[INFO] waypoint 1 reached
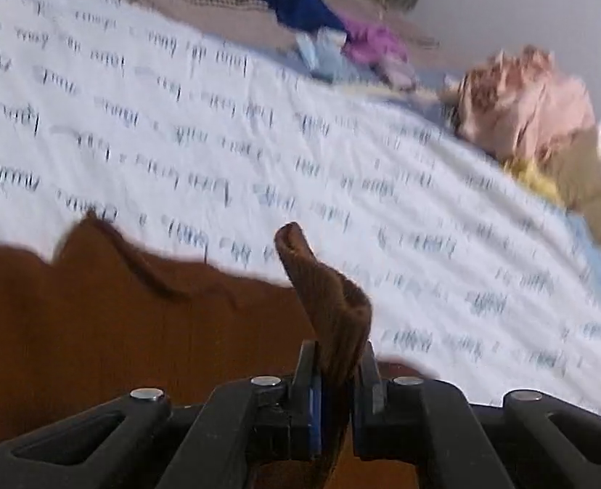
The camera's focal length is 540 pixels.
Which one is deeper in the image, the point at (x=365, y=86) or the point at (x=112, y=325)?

the point at (x=365, y=86)

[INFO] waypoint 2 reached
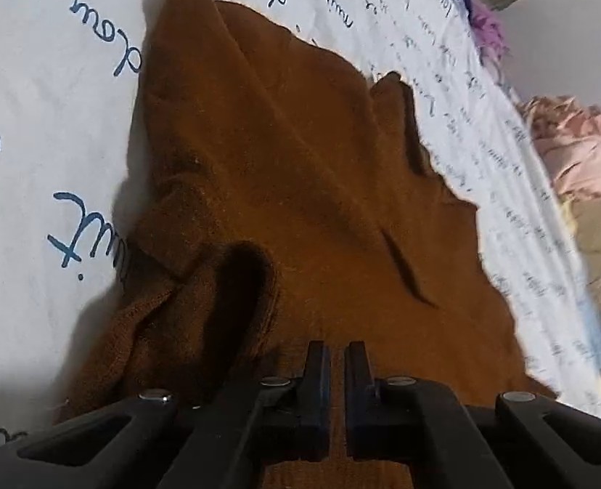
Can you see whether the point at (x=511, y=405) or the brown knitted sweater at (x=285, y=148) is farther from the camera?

the brown knitted sweater at (x=285, y=148)

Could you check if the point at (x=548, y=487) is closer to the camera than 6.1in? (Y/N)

Y

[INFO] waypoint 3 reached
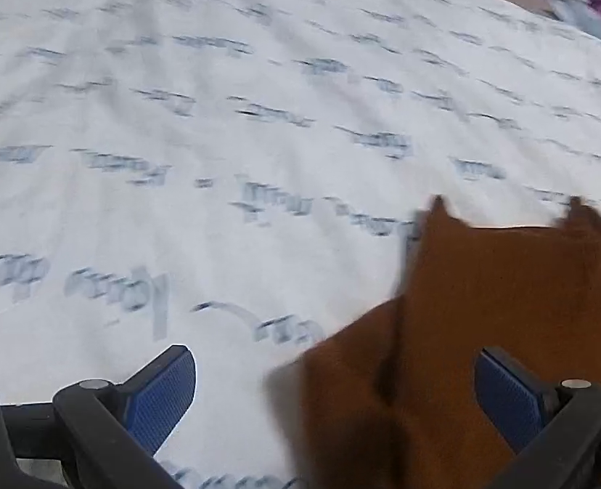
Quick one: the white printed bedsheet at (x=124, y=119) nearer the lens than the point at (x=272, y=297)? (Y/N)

N

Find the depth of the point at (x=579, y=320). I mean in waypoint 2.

28.8in

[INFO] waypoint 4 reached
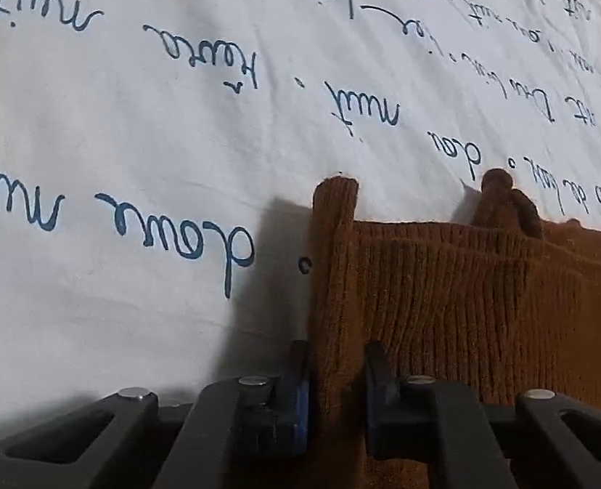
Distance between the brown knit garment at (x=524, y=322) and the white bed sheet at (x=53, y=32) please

7.0in

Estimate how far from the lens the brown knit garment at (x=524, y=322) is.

6.8in

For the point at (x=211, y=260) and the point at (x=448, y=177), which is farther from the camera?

the point at (x=448, y=177)

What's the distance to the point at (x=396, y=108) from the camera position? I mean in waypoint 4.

8.6in

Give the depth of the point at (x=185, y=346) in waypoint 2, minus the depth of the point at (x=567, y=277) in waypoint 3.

-4.3in

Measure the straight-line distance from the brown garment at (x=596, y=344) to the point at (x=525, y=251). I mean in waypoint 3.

2.4in

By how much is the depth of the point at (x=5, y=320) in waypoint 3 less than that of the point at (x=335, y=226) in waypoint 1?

12.2in

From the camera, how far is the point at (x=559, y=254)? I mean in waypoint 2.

31.5in

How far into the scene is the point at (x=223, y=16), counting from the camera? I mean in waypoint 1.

36.6in

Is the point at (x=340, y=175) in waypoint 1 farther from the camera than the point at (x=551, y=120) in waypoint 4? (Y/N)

Y

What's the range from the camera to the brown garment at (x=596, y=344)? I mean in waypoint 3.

9.2in

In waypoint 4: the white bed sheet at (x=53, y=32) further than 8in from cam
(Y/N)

N

